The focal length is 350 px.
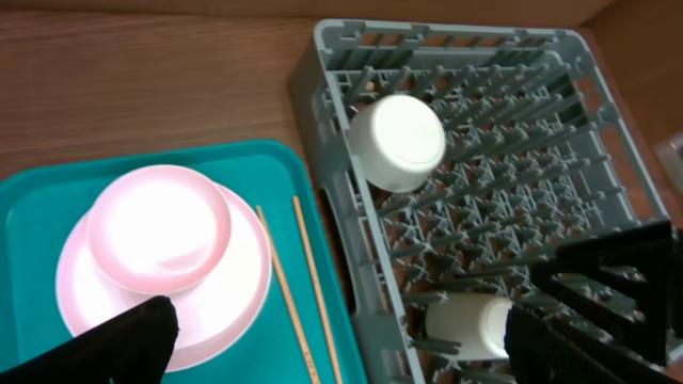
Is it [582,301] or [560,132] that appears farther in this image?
[560,132]

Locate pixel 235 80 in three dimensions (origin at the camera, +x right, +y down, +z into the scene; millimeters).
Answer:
(-136, -143, 440)

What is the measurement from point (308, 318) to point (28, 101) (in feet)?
1.21

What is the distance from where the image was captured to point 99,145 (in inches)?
14.27

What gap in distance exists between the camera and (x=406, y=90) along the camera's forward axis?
0.52 m

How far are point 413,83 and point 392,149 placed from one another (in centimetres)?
20.8

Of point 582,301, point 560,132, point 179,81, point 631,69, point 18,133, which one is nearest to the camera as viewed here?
point 582,301

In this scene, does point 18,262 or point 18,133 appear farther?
point 18,133

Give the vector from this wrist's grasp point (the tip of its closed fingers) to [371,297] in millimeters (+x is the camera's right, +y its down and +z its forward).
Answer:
(31, 74, 263)

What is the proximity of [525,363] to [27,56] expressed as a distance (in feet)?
1.66

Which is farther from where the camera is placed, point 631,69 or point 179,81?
point 631,69

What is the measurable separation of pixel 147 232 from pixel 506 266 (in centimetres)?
44.4

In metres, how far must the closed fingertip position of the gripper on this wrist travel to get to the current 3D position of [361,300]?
0.29

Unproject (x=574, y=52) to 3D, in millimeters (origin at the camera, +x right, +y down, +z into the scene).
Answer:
(397, -240, 587)

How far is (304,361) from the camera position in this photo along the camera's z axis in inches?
14.58

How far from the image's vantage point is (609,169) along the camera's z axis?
561 mm

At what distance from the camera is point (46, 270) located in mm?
315

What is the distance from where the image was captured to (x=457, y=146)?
0.51 m

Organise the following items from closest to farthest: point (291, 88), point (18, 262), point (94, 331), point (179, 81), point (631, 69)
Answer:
point (94, 331), point (18, 262), point (179, 81), point (291, 88), point (631, 69)

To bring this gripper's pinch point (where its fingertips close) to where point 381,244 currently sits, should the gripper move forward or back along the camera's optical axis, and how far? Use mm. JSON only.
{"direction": "forward", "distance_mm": 235}

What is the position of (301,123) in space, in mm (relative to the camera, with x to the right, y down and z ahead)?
(-52, -89, 441)

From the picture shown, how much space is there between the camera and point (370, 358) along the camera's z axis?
14.53 inches

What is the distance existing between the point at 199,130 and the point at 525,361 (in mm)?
400

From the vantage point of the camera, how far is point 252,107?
0.44m

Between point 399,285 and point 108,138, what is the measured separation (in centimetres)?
37.1

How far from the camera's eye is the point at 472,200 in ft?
1.64

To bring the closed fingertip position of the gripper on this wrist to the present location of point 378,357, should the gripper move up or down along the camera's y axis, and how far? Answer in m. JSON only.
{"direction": "down", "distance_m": 0.136}
